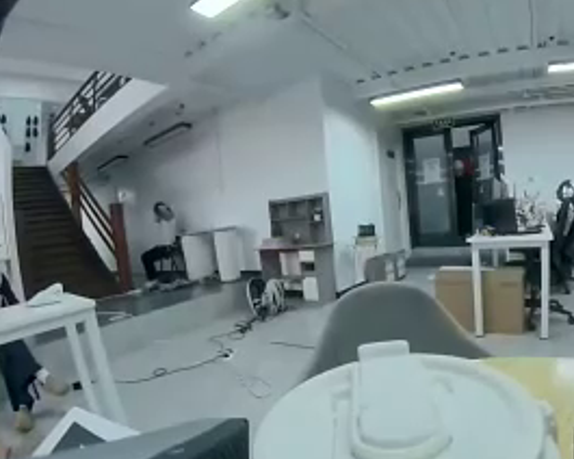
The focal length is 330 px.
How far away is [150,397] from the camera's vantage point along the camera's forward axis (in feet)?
7.783

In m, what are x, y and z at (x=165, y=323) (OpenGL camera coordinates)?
(-1.383, -1.007, -3.700)

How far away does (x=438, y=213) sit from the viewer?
509.7 centimetres

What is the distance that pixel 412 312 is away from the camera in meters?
0.760

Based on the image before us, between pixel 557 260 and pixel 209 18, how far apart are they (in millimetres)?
3711

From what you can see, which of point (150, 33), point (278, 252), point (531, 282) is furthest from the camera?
point (278, 252)

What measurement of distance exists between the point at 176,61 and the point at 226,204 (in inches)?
84.35

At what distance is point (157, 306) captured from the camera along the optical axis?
12.803ft

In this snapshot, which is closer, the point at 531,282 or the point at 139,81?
the point at 531,282

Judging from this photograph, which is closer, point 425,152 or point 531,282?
point 531,282

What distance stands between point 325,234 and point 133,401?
8.997 ft

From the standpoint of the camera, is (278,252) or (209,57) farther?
(278,252)

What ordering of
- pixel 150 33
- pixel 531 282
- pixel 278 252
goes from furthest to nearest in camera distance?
1. pixel 278 252
2. pixel 150 33
3. pixel 531 282

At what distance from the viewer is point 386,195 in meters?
5.132

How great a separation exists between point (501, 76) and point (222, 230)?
14.596 feet

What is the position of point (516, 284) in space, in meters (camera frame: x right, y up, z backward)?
(1.645, -0.389, -1.955)

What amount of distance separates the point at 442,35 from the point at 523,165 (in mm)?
2521

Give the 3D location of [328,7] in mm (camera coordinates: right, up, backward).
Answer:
(233, 1876, -2559)

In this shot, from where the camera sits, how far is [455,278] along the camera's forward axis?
2.318 meters

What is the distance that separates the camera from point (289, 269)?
420.4 cm

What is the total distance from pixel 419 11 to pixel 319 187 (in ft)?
7.534

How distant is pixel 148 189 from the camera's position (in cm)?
645.2

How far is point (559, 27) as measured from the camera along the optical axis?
7.735 ft
